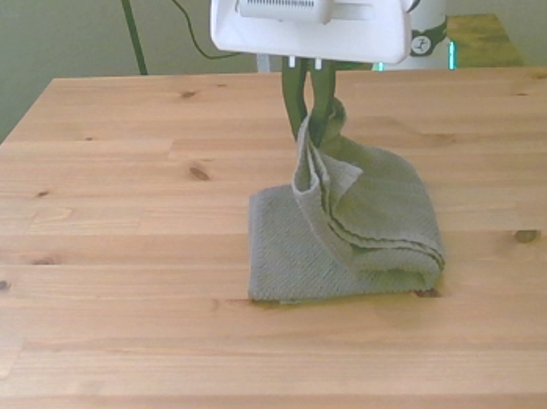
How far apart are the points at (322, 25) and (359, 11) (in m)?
0.039
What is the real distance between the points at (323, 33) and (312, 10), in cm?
2.5
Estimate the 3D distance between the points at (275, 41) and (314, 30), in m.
0.043
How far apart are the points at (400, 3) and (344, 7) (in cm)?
5.3
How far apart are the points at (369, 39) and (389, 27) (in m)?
0.023
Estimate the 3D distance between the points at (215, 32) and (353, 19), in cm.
14.5
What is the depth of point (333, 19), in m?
0.573
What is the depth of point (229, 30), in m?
0.611
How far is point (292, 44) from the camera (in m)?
0.593
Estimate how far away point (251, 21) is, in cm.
60.0
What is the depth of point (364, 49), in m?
0.570
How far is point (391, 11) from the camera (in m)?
0.553
